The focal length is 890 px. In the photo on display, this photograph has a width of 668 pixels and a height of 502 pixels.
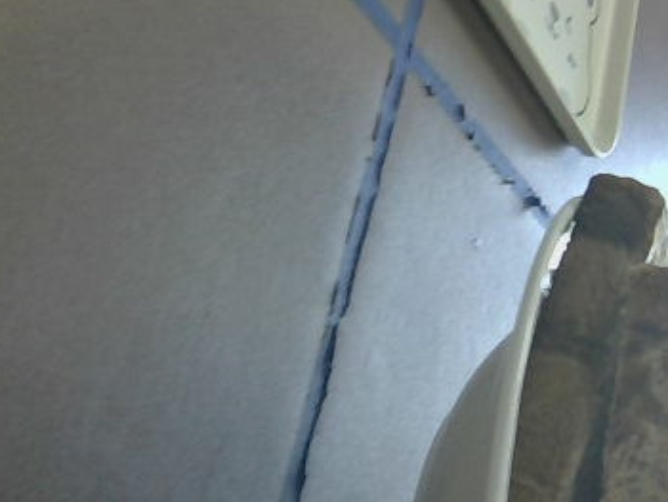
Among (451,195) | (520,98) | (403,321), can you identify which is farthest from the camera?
(520,98)

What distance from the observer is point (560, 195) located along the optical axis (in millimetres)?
426

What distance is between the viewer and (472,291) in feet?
1.14

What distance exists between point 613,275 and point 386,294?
0.13 metres

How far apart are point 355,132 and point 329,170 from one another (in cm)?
2.0

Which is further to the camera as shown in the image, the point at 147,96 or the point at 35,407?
the point at 147,96

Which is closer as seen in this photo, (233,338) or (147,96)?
(147,96)

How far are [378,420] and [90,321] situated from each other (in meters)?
0.12

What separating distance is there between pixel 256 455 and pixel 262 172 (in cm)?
7.7

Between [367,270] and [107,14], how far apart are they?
11.9 centimetres

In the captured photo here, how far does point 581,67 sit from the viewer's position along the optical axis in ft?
1.45

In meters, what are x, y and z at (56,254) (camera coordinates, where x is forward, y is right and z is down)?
(0.193, -0.058, 0.001)

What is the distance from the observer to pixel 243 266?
0.787 feet

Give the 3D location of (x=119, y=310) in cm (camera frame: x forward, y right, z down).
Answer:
(20.6, -4.9, 1.3)

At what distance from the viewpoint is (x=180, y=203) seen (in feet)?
0.73

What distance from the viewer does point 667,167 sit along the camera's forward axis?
1.938 ft

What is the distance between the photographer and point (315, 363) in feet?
0.87

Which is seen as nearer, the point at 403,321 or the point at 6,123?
the point at 6,123

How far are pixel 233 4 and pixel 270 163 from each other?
0.140 ft

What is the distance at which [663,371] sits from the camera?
6.08 inches

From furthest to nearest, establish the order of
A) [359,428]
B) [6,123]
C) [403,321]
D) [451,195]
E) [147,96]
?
[451,195], [403,321], [359,428], [147,96], [6,123]

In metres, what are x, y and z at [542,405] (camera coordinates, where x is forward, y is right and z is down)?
(0.161, 0.038, 0.028)

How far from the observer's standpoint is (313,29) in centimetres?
26.4
